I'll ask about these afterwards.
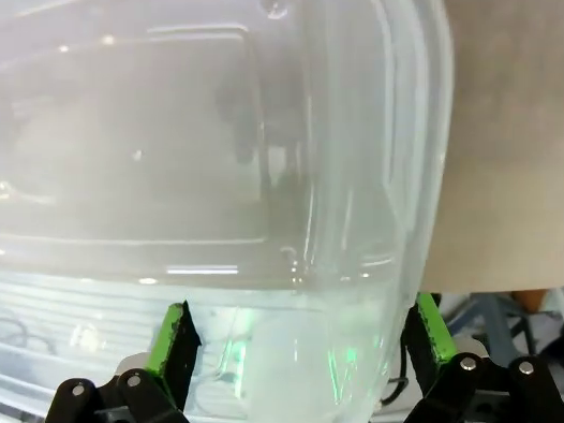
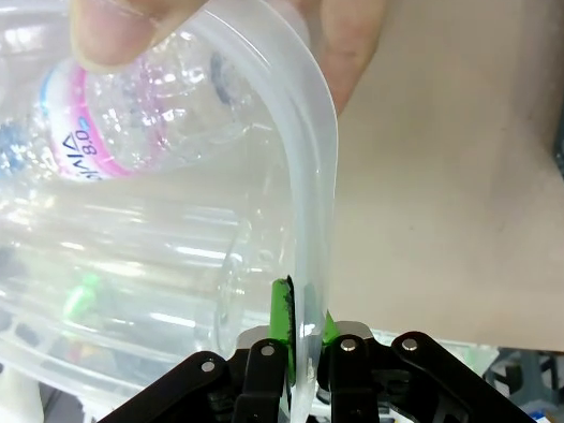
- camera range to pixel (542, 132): 26.0 cm
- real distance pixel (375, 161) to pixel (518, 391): 168.4 cm
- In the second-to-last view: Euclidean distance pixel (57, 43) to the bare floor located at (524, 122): 22.1 cm
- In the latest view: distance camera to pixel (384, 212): 34.3 cm
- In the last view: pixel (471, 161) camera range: 29.3 cm
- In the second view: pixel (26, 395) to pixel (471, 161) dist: 80.5 cm
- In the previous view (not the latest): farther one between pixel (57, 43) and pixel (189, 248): pixel (189, 248)
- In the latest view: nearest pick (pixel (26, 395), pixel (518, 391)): pixel (26, 395)
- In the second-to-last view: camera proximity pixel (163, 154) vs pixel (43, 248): pixel (163, 154)
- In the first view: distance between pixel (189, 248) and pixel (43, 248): 11.0 cm
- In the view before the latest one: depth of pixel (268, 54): 15.0 cm
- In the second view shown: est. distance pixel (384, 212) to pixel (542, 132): 15.6 cm
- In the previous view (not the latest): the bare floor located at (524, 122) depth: 15.7 cm
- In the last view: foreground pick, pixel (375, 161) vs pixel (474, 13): pixel (474, 13)
